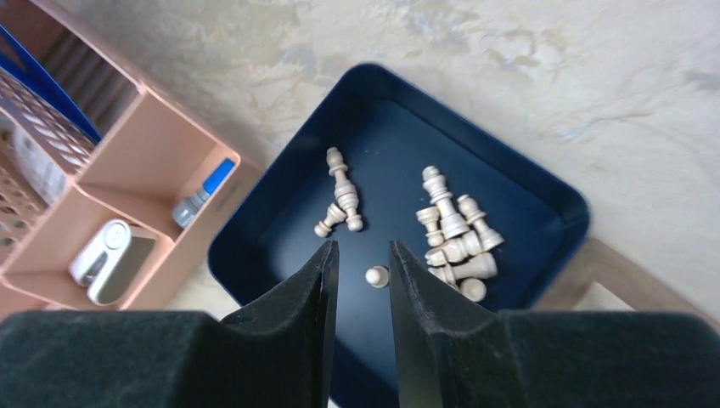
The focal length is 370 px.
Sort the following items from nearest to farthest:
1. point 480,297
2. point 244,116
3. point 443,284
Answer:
point 443,284, point 480,297, point 244,116

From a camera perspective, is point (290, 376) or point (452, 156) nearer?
point (290, 376)

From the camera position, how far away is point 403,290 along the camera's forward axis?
0.316 feet

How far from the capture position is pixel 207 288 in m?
0.31

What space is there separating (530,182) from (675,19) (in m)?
0.17

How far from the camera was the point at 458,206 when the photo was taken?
0.27 meters

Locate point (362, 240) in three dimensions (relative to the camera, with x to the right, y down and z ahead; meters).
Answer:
(-0.003, 0.023, 0.285)

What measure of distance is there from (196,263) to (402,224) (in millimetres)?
179

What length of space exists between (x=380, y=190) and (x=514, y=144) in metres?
0.11

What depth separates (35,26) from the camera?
0.40 meters

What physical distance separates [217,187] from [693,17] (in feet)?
1.21

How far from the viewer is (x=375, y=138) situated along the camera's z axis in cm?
29.8

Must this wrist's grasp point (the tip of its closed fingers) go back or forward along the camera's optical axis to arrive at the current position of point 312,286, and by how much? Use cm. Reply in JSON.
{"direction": "back", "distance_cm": 5.5}

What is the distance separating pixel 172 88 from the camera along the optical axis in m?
0.36

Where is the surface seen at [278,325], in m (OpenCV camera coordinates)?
(-0.016, 0.021, 0.066)

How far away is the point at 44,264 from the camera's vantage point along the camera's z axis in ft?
0.88

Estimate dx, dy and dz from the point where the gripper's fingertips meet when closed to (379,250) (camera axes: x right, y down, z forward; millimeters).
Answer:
(11, 15, 131)

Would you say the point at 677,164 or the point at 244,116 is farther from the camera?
the point at 244,116

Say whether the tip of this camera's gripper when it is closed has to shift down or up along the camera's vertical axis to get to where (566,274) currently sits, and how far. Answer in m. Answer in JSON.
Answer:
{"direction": "down", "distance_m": 0.025}

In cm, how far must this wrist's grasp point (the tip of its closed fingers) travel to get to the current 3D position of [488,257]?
12.9

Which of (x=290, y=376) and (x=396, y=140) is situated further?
(x=396, y=140)

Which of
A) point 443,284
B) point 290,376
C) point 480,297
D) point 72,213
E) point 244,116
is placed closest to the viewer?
point 290,376

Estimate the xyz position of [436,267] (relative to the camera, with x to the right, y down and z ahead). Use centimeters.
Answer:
(4.9, 4.0, 25.9)

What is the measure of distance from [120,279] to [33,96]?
0.19 metres

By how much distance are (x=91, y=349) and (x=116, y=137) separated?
10.77 inches

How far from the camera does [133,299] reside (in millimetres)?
277

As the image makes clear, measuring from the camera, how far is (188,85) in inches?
13.99
